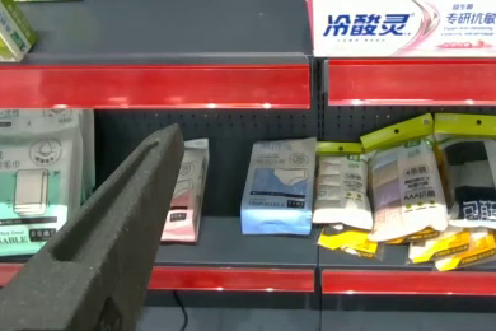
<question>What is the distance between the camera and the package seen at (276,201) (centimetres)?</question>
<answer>Looks like 71.1 cm.</answer>
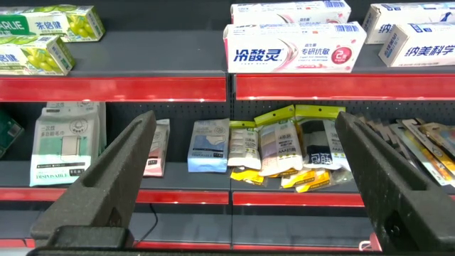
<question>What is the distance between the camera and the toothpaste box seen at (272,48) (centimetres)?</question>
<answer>Looks like 32.2 cm.</answer>
